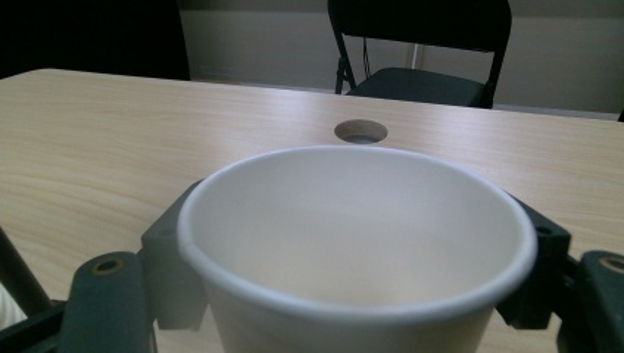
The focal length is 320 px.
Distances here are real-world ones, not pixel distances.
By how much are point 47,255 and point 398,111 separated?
12.35 inches

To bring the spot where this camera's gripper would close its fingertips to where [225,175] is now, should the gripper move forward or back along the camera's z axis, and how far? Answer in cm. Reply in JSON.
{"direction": "back", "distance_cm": 2.7}

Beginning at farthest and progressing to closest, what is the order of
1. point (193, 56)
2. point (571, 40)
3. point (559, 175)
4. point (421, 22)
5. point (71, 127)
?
point (193, 56)
point (571, 40)
point (421, 22)
point (71, 127)
point (559, 175)

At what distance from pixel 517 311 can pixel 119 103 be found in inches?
16.71

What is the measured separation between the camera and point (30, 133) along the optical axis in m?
0.32

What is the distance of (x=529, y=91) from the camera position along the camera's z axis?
4.275ft

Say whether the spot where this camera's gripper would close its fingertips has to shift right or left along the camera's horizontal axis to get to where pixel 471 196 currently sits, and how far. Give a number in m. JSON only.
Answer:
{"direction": "right", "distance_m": 0.033}

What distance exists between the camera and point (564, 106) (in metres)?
1.29

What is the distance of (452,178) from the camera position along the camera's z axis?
88mm

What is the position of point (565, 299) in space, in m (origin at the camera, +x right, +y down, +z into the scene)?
(0.053, 0.026, 0.066)

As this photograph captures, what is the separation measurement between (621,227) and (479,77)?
1251 mm

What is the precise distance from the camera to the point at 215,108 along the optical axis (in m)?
0.35

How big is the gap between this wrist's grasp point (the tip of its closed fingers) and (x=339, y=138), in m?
0.18

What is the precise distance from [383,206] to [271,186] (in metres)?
0.03

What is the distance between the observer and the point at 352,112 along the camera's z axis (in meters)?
0.34

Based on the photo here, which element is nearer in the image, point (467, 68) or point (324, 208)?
point (324, 208)

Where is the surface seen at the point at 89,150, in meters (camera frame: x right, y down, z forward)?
(-0.200, -0.023, 0.285)

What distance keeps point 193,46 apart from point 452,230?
1743 millimetres

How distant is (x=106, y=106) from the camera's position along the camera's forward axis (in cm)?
36.8

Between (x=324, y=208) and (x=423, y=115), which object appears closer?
(x=324, y=208)

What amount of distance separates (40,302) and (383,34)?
88.2cm

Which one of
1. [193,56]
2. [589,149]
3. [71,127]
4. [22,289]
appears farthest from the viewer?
[193,56]

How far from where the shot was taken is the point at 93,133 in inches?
12.34

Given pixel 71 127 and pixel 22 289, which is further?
pixel 71 127

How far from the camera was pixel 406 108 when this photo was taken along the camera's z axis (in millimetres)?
345

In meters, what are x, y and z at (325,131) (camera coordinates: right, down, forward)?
(0.014, -0.042, 0.305)

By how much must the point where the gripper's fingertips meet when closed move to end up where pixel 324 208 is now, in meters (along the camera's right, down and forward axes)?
(-0.005, 0.003, -0.013)
